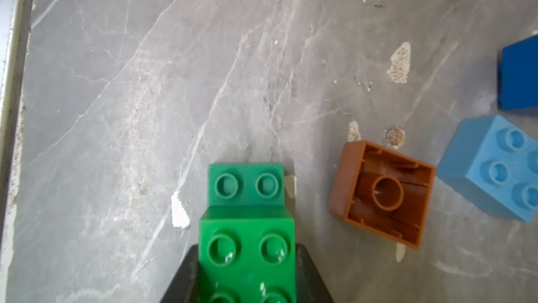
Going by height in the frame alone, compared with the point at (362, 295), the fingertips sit higher.
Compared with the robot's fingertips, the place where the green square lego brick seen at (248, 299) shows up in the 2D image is lower.
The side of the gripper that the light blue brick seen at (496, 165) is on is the right.
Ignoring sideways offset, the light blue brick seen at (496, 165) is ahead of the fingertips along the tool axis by 19 mm.
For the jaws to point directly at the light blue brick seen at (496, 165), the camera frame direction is up.
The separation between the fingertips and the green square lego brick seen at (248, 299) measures 19 mm.
